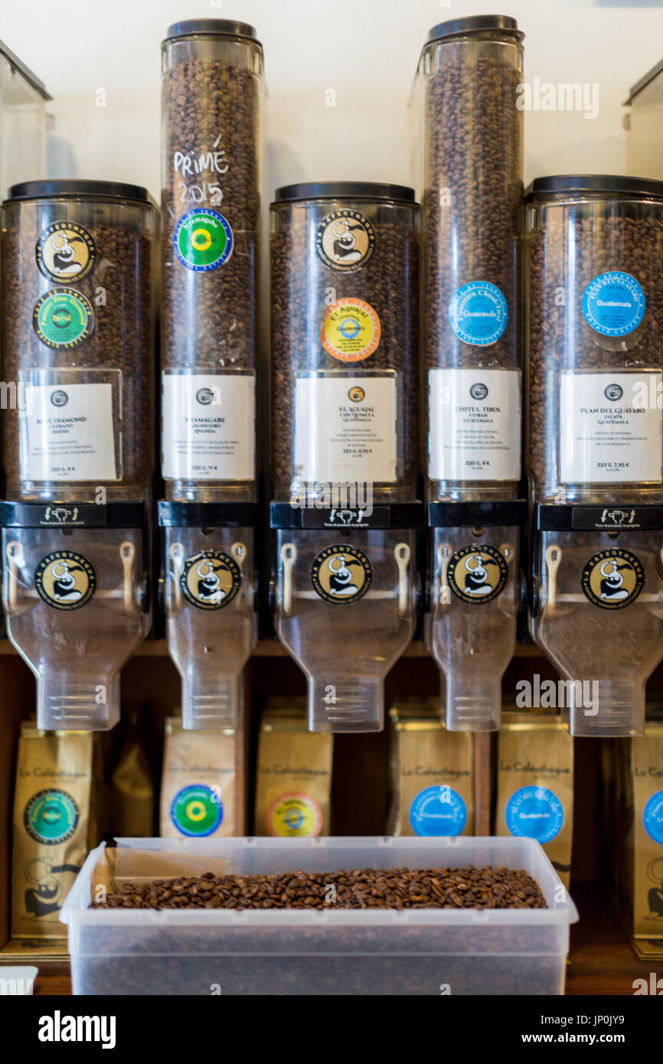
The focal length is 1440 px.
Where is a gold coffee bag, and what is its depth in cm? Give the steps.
Pixel: (48, 826)
Edges: (37, 936), (59, 732)
Apparent span = sqrt((59 - 37)^2 + (936 - 732)^2) = 205 px
Physical span: about 21.0 cm
Distance = focal length * physical span / apparent span = 1440 * 21.0 / 205 = 147.5 cm
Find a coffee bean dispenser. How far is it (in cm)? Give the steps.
Pixel: (474, 355)
Edges: (474, 21), (474, 728)
Apparent span = 728 - 21 = 707 px
Physical span: about 66.7 cm
Distance = focal length * physical span / apparent span = 1440 * 66.7 / 707 = 135.9 cm
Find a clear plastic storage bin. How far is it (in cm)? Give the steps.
Pixel: (321, 935)
Edges: (70, 935), (577, 914)
Apparent span = sqrt((577 - 70)^2 + (935 - 914)^2) = 507 px
Physical span: about 45.5 cm
Distance = focal length * physical span / apparent span = 1440 * 45.5 / 507 = 129.2 cm
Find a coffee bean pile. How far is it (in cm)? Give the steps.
Pixel: (344, 892)
Edges: (95, 905), (539, 889)
Apparent span = sqrt((539 - 95)^2 + (905 - 889)^2) = 444 px
Physical span: about 41.7 cm
Distance = focal length * physical span / apparent span = 1440 * 41.7 / 444 = 135.2 cm
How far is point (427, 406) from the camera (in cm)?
139.0
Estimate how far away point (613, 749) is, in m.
1.521
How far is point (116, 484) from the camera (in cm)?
137.3
